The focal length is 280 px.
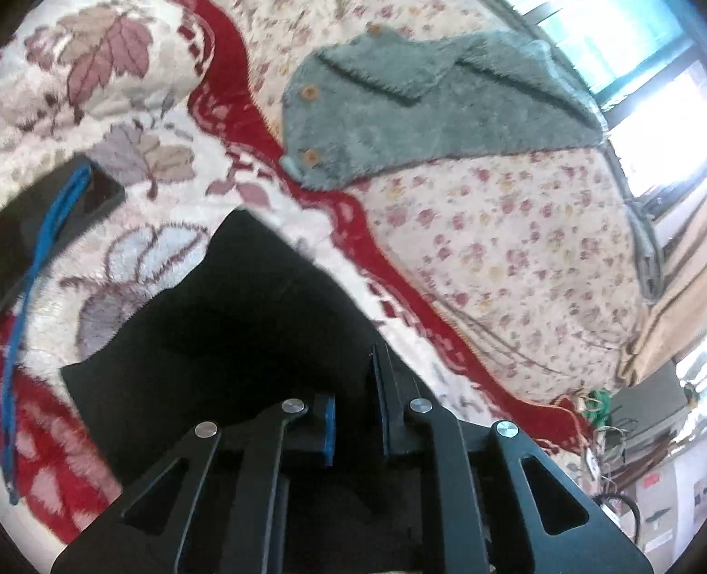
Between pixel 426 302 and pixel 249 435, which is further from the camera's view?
pixel 426 302

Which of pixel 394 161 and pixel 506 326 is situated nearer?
pixel 394 161

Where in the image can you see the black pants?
(220,342)

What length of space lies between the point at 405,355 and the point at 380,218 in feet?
0.77

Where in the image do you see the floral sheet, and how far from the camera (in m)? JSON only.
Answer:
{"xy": [494, 243], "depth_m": 0.472}

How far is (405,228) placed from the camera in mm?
447

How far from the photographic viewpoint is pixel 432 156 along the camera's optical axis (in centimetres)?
41.1

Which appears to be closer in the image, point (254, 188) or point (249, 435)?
point (249, 435)

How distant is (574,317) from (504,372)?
0.856ft

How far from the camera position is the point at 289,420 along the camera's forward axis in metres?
0.07

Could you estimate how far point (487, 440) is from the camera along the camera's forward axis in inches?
2.58

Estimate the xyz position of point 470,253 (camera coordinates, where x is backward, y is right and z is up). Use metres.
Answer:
(-0.465, 0.206, 0.059)

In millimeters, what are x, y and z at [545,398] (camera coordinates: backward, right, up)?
(-565, 497, -290)

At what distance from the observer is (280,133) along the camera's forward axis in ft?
1.31

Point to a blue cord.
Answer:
(31, 280)

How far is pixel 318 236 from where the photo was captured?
0.914 ft

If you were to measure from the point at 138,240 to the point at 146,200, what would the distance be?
0.133 ft

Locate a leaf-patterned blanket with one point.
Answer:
(128, 100)

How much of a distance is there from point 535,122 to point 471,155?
163mm

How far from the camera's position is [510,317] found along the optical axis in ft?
1.64

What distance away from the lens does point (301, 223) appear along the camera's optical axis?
10.11 inches

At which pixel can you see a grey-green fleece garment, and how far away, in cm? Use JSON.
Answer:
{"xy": [426, 113], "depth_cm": 39.4}
